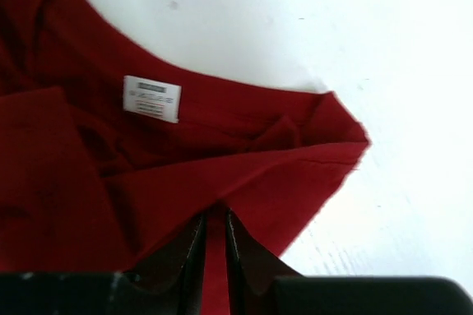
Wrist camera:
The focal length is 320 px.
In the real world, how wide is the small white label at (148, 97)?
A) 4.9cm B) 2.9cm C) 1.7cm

C

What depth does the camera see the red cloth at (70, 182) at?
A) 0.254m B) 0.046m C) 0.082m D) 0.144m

D

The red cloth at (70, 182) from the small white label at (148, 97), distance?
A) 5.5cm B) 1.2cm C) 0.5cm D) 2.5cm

A

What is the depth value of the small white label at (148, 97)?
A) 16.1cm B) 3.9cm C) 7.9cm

A

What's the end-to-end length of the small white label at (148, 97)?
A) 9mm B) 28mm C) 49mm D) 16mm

B

